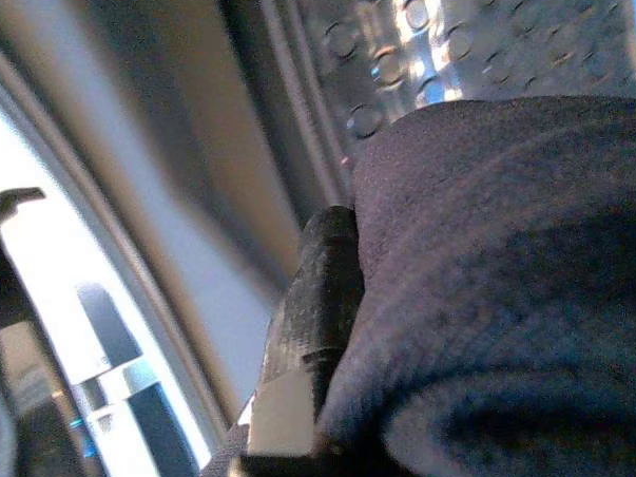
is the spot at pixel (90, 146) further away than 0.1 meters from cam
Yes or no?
yes
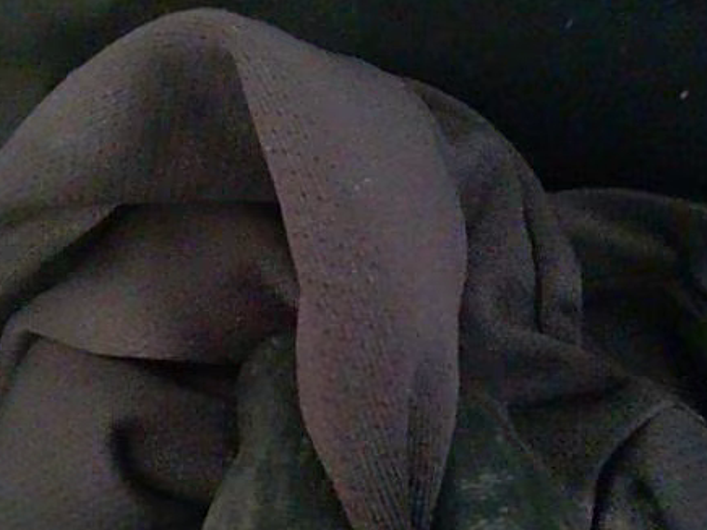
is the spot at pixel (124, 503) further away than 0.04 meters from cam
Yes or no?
yes
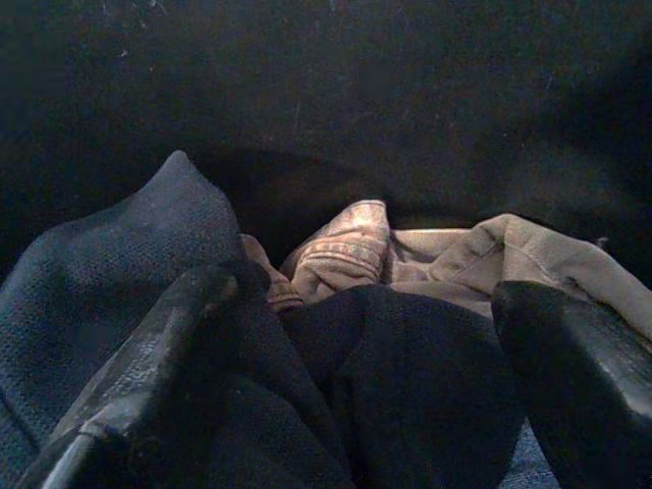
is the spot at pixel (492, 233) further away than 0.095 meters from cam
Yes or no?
yes
